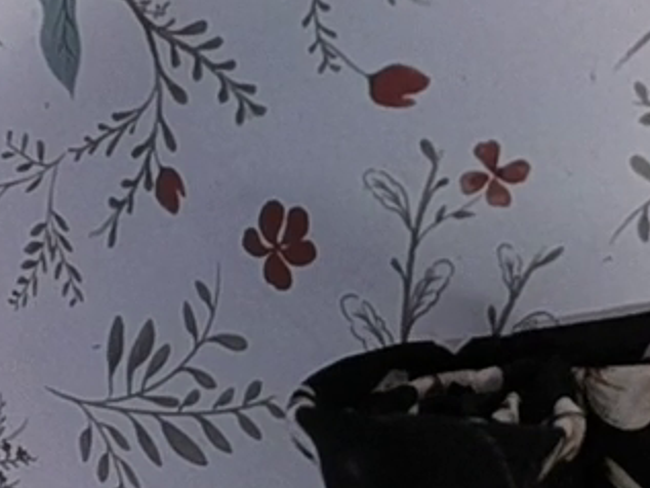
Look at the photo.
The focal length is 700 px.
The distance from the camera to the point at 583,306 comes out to twelve centimetres.
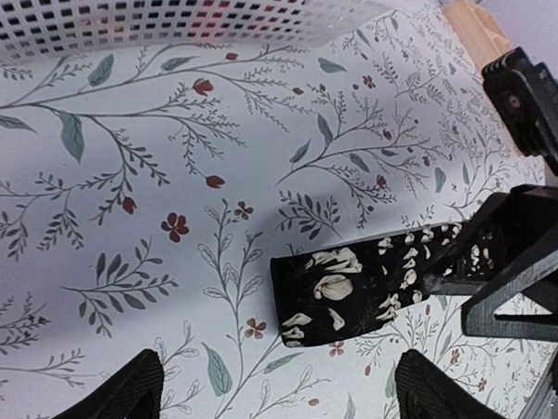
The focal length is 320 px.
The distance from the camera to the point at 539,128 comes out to twelve centimetres.
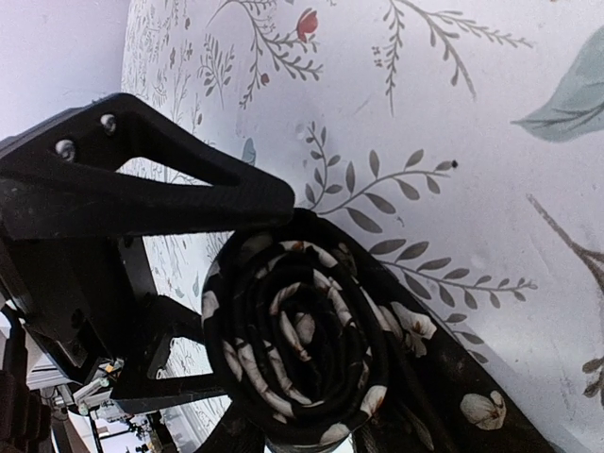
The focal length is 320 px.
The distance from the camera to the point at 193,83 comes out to eighteen centimetres.
